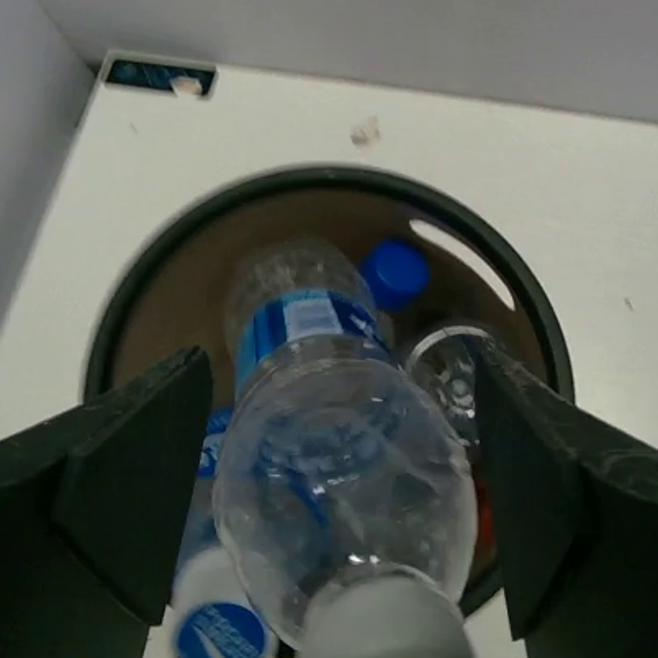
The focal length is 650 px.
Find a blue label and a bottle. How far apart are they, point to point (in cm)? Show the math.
Blue label: at (221, 639), depth ≈ 20.1 cm
Bottle: at (346, 491), depth ≈ 14.0 cm
Gap across the image ≈ 7.8 cm
Depth gap = 20.1 − 14.0 = 6.1 cm
Total distance = √(gap across the image² + depth gap²) = √(7.8² + 6.1²) = 9.9 cm
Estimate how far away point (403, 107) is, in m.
0.575
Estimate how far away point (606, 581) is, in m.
0.065
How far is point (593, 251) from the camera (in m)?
0.520
